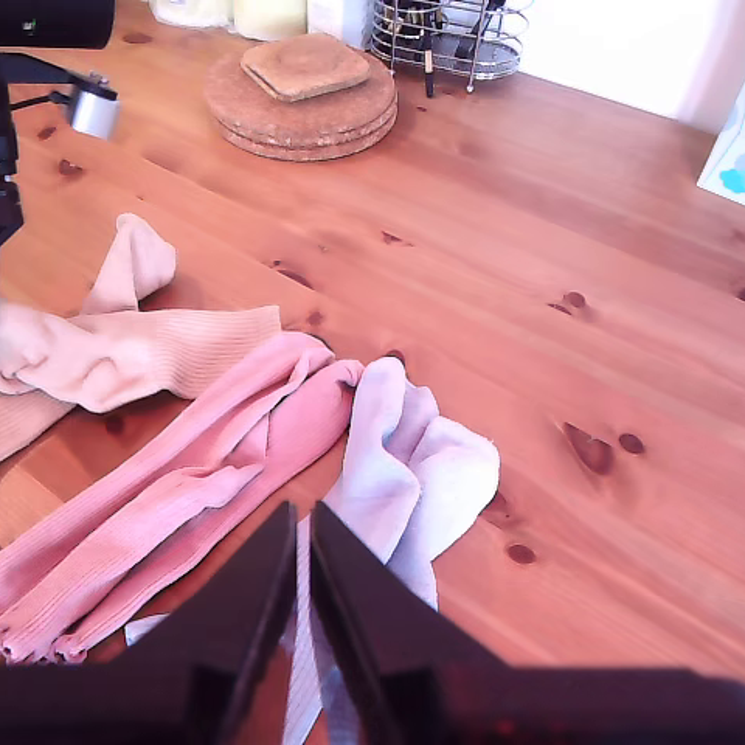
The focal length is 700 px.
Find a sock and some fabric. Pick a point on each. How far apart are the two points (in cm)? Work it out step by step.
Sock: at (416, 481), depth ≈ 34.2 cm
Fabric: at (44, 598), depth ≈ 33.2 cm
Gap across the image ≈ 18.5 cm
Depth gap = 34.2 − 33.2 = 1.0 cm
Straight-line distance = √(gap across the image² + depth gap²) = √(18.5² + 1.0²) = 18.5 cm
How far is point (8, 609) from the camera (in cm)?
33.5
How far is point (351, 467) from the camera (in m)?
0.36
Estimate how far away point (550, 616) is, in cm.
35.1
